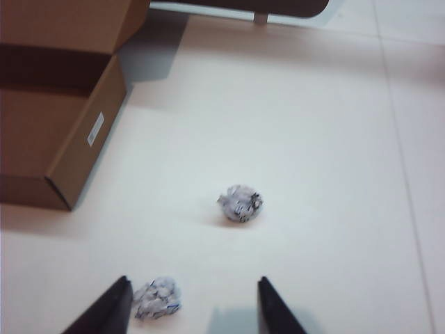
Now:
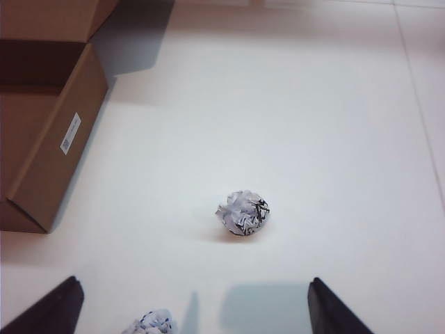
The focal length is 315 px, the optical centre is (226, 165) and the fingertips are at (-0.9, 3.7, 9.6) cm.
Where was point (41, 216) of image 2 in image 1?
[68, 195]
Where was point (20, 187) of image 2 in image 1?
[55, 169]
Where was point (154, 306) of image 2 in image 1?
[161, 274]
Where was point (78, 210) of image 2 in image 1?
[98, 193]
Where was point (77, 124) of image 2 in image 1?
[101, 122]
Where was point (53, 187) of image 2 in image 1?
[79, 172]
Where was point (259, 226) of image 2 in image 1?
[253, 214]
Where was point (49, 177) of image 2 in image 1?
[77, 163]
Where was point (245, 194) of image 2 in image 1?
[242, 188]
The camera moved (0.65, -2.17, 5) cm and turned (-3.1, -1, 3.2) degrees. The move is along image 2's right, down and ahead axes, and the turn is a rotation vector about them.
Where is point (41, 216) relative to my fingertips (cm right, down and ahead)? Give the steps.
Match in image 1: (68, 195)
Lens distortion: small
With the camera's turn undone = (68, 195) rotated by (3.1, 1, -3.2) degrees = (77, 186)
Shift in x = 77 - 41 = 36 px
Pixels from centre = 77 - 226 = -149 px
Depth = (focal length × move right - pixels from centre × move ahead) / shift = (315 × 0.65 - (-149) × 5) / 36 = (204.75 - (-745)) / 36 = 949.75 / 36 = 26.4 cm
Right of the camera = (x - centre x) × depth / focal length = (41 - 226) × 26.4 / 315 = -15.5 cm
Down from the camera = (y - centre y) × depth / focal length = (216 - 165) × 26.4 / 315 = 4.3 cm
From the fingertips = (right, down, depth) - fingertips = (-15.5, 4.3, 26.4) - (-0.9, 3.7, 9.6) = (-14.6, 0.6, 16.8) cm
If I closed now, would that point be between the fingertips? no
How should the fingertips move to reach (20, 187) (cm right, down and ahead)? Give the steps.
Match in image 1: (55, 169)
Lens distortion: small
With the camera's turn undone = (55, 169) rotated by (3.1, 1, -3.2) degrees = (62, 161)
Shift in x = 62 - 20 = 42 px
Pixels from centre = 62 - 226 = -164 px
Depth = (focal length × move right - pixels from centre × move ahead) / shift = (315 × 0.65 - (-164) × 5) / 42 = (204.75 - (-820)) / 42 = 1024.75 / 42 = 24.4 cm
Right of the camera = (x - centre x) × depth / focal length = (20 - 226) × 24.4 / 315 = -16.0 cm
Down from the camera = (y - centre y) × depth / focal length = (187 - 165) × 24.4 / 315 = 1.7 cm
From the fingertips = (right, down, depth) - fingertips = (-16.0, 1.7, 24.4) - (-0.9, 3.7, 9.6) = (-15.1, -2.0, 14.8) cm
If I closed now, would that point be between the fingertips? no
